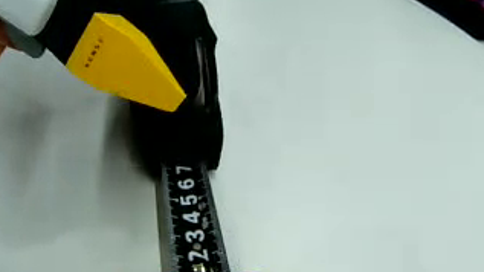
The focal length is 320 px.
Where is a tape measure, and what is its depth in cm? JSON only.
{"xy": [188, 211], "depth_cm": 14.2}
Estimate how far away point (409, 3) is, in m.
0.387
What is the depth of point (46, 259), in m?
0.138
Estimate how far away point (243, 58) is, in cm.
26.8
